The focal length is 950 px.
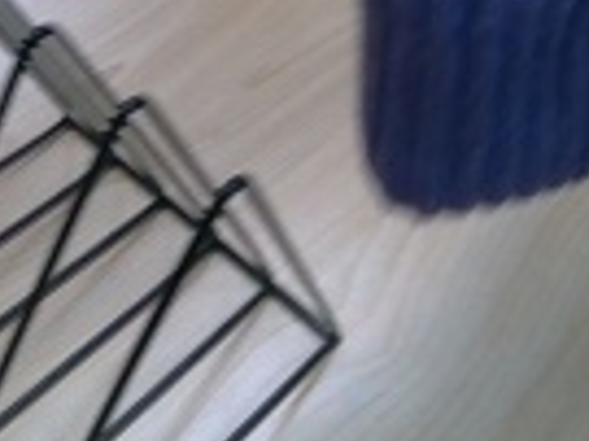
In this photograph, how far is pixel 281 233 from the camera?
39.6cm

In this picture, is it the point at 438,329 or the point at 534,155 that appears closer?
the point at 534,155

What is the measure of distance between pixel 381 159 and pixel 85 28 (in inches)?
12.16

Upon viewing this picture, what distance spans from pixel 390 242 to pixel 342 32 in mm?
134

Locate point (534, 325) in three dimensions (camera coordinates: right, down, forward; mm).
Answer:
(94, 41, 418)

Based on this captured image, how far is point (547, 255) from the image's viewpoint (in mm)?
443

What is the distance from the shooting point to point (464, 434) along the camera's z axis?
0.382 meters

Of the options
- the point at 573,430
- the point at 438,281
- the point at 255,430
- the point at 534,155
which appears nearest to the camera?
the point at 534,155

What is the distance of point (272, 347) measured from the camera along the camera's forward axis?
0.387 meters

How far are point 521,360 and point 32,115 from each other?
0.769 ft

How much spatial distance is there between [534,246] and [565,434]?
86mm

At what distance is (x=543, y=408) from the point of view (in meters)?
0.395

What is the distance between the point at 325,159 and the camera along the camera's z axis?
1.483ft

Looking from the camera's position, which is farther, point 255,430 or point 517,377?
point 517,377

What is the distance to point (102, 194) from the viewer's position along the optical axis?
414 mm

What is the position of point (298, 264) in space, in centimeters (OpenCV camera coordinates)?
(0.0, 1.6, 38.6)

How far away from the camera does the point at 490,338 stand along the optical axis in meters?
0.410

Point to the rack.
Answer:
(50,307)
